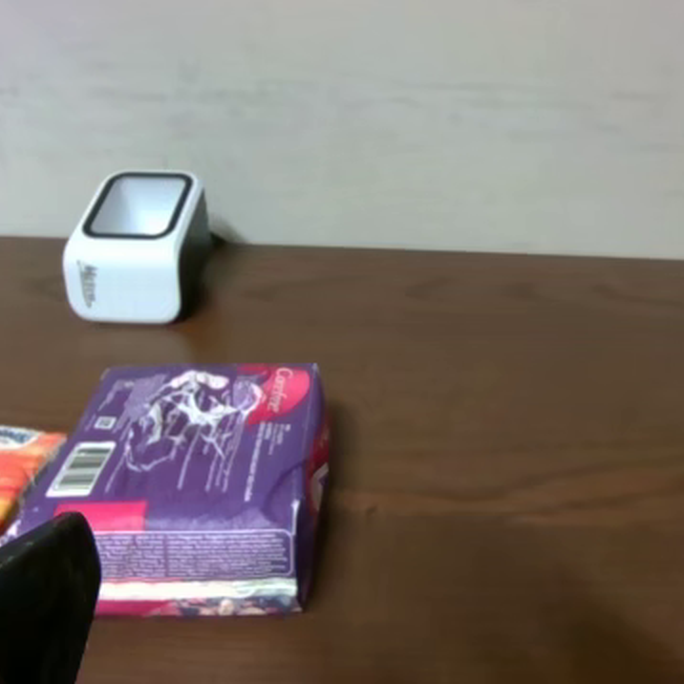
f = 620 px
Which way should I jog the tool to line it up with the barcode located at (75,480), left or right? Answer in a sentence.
For alignment with the barcode located at (75,480), the direction of travel is left.

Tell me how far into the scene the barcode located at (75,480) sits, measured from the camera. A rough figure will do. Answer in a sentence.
The depth at the barcode located at (75,480) is 10 inches.

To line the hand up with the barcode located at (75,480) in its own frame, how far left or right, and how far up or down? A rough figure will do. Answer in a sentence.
To line the gripper up with the barcode located at (75,480) in its own frame, it should move 5 inches left and 4 inches down.

